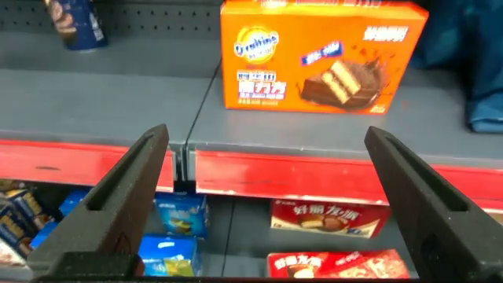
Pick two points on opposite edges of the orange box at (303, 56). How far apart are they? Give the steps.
Actual span ≈ 18.3 cm
Endpoints: (222, 56), (409, 56)
Span in pixels = 409 - 222 = 187 px
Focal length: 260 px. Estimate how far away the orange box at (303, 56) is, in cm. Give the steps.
Distance = focal length * actual span / span in pixels = 260 * 18.3 / 187 = 25.4 cm
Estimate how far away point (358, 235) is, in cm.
61.5
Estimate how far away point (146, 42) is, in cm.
44.1
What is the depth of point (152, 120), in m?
0.269
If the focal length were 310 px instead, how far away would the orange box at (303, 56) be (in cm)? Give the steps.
Distance = focal length * actual span / span in pixels = 310 * 18.3 / 187 = 30.3 cm
